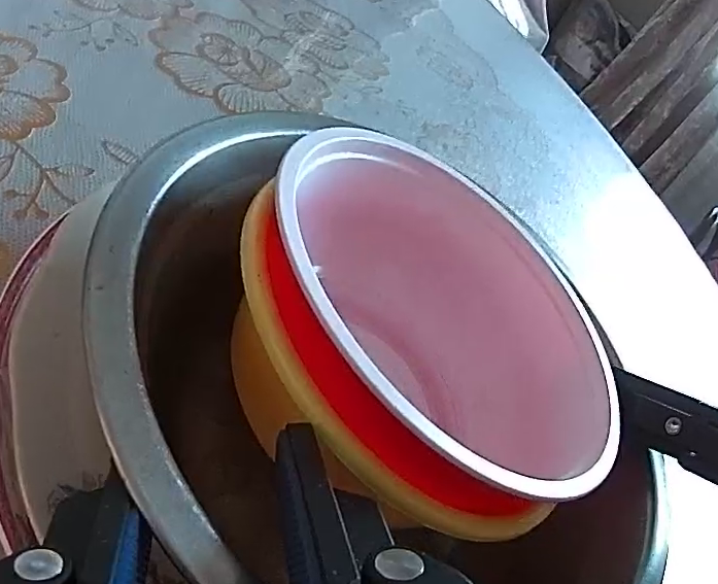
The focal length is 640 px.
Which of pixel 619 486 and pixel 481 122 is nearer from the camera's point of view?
pixel 619 486

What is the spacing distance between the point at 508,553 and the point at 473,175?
0.885ft

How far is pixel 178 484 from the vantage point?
0.10 meters

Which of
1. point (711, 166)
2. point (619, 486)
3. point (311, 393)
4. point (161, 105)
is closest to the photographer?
point (311, 393)

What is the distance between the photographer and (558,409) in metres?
0.18

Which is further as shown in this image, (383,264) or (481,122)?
(481,122)

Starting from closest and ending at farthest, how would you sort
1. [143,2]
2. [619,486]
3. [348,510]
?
[348,510], [619,486], [143,2]

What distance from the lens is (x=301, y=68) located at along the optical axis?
1.206 feet

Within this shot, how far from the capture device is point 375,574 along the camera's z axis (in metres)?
0.08

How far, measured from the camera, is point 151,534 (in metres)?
0.09

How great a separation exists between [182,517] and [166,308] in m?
0.06

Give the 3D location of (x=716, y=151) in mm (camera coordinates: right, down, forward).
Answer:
(1421, -511, 2139)

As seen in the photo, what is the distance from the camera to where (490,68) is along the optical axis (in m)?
0.57

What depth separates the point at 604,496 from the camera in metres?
0.18

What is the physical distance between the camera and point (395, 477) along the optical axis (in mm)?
120

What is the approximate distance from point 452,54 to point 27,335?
0.49 m

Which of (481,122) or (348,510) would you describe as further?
(481,122)

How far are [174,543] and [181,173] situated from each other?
91mm

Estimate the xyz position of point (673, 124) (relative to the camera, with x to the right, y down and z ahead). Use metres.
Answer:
(1.268, -0.627, 2.215)

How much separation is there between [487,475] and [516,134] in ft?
1.36

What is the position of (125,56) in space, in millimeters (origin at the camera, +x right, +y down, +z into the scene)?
(-113, -120, 287)

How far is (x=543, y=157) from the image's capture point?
0.49 meters

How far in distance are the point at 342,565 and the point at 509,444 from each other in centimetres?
10.5
